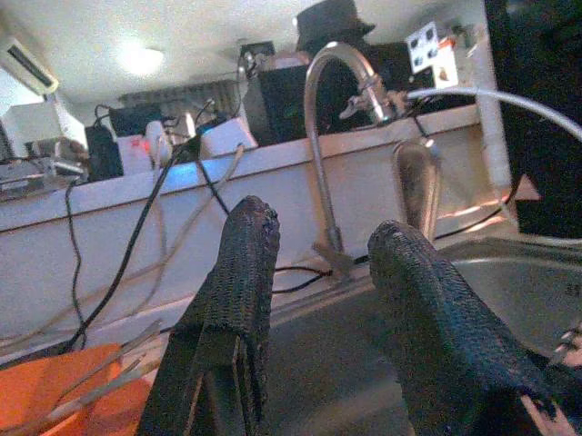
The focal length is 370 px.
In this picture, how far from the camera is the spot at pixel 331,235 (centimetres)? roughly 57.2 cm
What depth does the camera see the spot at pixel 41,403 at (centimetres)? roughly 35.3 cm
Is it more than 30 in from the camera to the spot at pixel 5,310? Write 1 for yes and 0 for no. 0
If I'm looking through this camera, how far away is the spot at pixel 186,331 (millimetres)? roughly 66 mm
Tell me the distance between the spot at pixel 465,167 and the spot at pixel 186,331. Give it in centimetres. roughly 76.0 cm
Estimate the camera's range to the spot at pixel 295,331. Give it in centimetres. roughly 50.6 cm
